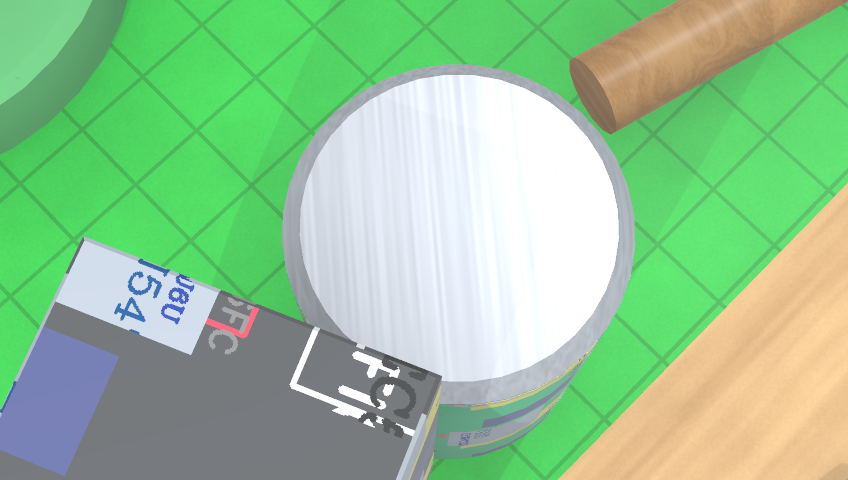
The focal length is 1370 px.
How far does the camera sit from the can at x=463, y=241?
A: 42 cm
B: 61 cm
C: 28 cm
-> C
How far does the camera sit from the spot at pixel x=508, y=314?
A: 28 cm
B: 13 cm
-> A
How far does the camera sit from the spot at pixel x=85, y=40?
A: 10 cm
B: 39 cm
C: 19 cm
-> B
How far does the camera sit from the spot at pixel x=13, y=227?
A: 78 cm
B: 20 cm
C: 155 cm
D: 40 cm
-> D
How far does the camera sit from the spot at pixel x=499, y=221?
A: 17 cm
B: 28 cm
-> B
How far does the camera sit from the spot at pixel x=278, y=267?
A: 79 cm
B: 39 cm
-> B
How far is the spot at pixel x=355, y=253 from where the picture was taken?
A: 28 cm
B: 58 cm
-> A
